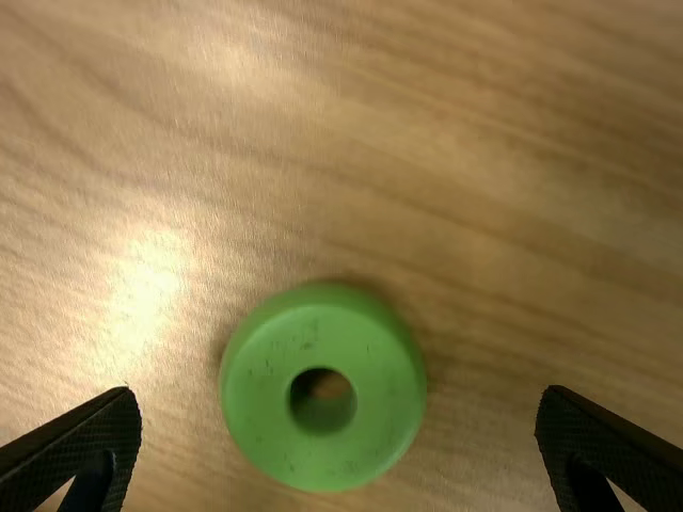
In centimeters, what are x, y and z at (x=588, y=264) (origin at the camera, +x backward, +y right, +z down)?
(-11.4, 7.0, 0.2)

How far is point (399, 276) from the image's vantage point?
11.6 centimetres

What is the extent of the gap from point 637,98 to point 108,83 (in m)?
0.143

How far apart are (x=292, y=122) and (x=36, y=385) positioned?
0.108m

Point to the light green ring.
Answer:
(367, 428)

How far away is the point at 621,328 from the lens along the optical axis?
11.5cm

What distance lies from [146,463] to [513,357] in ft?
0.369

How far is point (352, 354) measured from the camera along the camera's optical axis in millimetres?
98

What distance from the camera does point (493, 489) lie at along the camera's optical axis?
12.1 centimetres

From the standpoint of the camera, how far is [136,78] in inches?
4.41

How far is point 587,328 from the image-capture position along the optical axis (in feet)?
0.379

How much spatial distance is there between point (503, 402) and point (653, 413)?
0.043 metres

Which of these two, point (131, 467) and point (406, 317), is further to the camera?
point (406, 317)

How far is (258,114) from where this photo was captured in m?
0.112

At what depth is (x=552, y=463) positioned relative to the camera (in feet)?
0.286

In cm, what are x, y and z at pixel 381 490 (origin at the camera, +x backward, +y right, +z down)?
(-12.2, 1.4, 6.9)

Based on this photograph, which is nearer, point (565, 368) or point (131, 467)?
point (131, 467)
